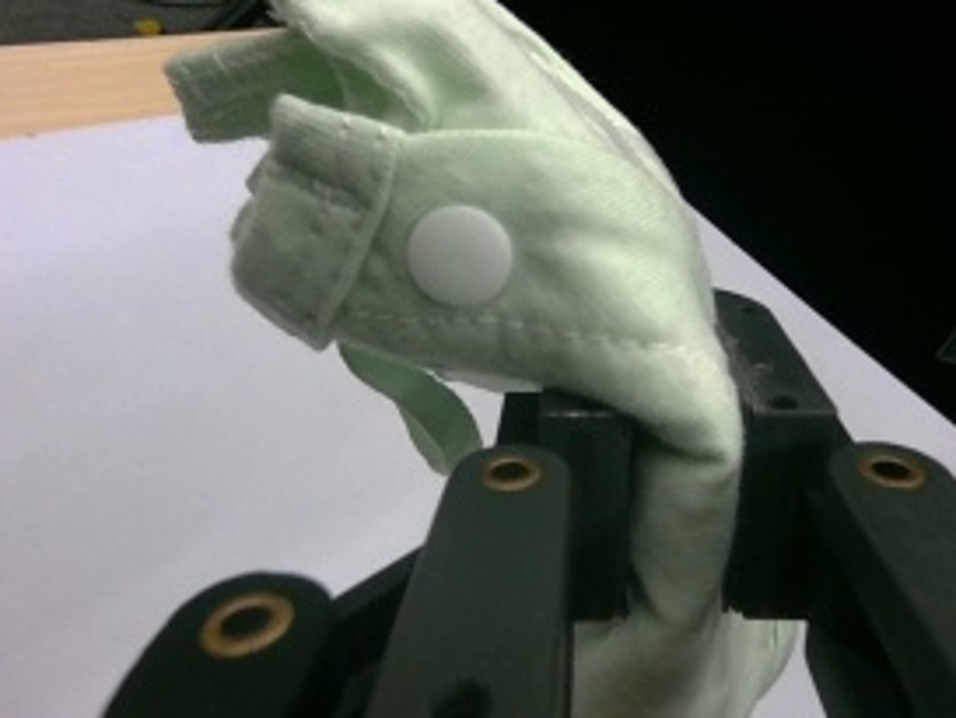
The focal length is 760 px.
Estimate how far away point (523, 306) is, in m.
0.081
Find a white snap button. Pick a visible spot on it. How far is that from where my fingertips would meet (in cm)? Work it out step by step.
Where the fingertips would meet: pixel (656, 348), depth ≈ 11.4 cm
White snap button: pixel (456, 253), depth ≈ 8.0 cm
Forward = object depth − fingertip depth = 8.0 − 11.4 = -3.4 cm
Right of the fingertips ≈ -2.4 cm
Down from the fingertips ≈ -1.2 cm
Straight-line distance = √(forward² + right² + down²) = √((-3.4)² + (-2.4)² + (-1.2)²) = 4.3 cm
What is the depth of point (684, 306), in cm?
8.5
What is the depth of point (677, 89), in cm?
120.2
